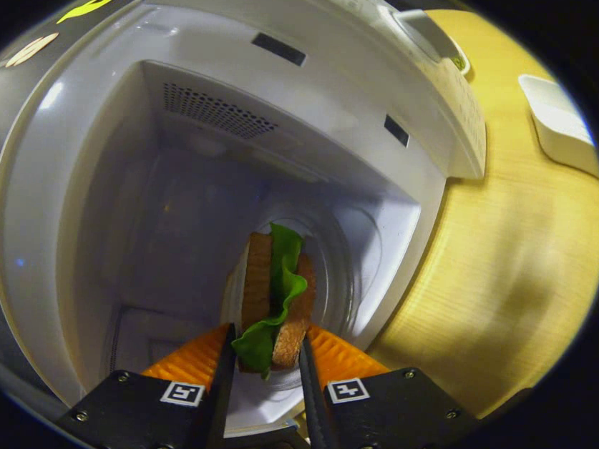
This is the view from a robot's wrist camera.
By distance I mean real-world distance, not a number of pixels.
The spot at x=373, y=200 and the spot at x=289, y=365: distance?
0.137 m
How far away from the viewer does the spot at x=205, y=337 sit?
0.099 m
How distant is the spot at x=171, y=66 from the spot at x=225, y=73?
0.020 m
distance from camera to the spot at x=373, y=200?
0.165 m
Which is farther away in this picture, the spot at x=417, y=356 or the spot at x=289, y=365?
The spot at x=417, y=356
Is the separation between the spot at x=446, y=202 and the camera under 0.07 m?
No
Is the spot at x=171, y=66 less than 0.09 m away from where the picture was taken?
Yes
